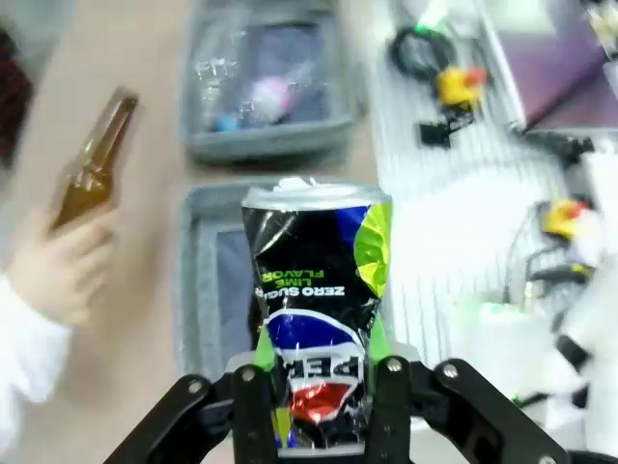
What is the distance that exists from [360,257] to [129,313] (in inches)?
16.04

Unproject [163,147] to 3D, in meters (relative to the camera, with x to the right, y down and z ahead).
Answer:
(-0.212, -0.131, 0.469)

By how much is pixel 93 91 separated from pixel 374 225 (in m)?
0.583

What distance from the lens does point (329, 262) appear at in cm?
11.4

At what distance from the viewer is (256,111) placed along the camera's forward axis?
456mm

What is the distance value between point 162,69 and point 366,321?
1.806ft

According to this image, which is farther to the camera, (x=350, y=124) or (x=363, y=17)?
(x=363, y=17)

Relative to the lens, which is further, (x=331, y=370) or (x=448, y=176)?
(x=448, y=176)

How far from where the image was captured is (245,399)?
9.6 centimetres

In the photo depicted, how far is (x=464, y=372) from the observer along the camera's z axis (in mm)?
100

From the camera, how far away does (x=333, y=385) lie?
11.9cm

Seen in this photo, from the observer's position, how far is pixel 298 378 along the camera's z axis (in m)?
0.119

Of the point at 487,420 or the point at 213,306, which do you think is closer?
the point at 487,420

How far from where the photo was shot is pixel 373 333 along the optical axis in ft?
0.396

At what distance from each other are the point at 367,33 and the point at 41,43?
1.564 meters

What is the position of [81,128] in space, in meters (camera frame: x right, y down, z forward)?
(-0.367, -0.176, 0.461)

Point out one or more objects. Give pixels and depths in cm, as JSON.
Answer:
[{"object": "black-and-blue can", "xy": [318, 301], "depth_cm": 11.7}]

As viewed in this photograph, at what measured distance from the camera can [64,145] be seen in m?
0.452
